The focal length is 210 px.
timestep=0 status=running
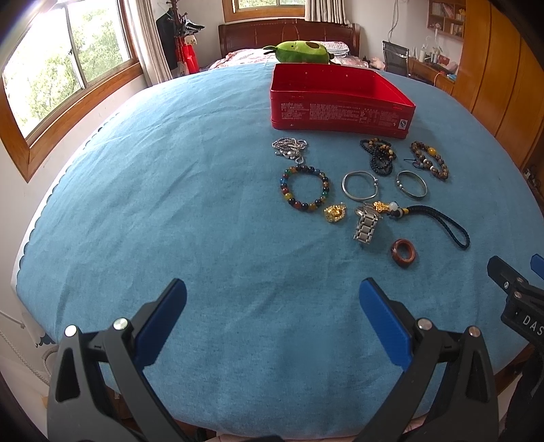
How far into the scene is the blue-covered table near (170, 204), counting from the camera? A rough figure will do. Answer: approximately 8 inches
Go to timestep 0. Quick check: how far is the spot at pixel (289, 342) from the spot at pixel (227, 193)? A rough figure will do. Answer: approximately 6 inches
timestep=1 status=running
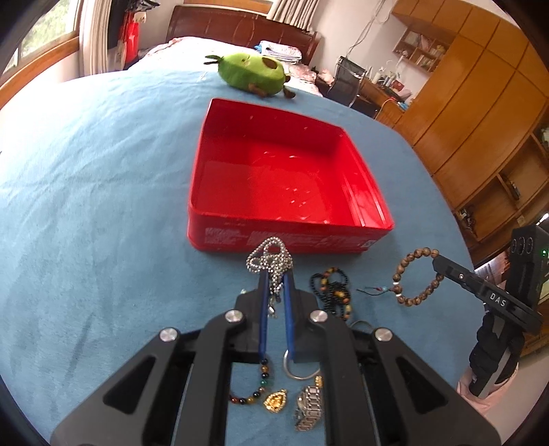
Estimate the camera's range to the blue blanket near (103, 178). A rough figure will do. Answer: approximately 7 inches
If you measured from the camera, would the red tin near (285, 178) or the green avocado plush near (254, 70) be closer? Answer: the red tin
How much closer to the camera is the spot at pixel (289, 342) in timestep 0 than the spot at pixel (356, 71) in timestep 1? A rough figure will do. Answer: 57 inches
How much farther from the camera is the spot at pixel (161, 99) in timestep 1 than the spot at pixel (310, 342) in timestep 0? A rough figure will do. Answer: 7 inches
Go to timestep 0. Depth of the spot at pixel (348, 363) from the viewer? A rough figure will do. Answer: approximately 4 inches
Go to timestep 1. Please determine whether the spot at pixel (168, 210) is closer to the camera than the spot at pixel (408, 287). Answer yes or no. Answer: yes
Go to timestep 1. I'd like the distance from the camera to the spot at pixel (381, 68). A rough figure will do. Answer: approximately 81 inches
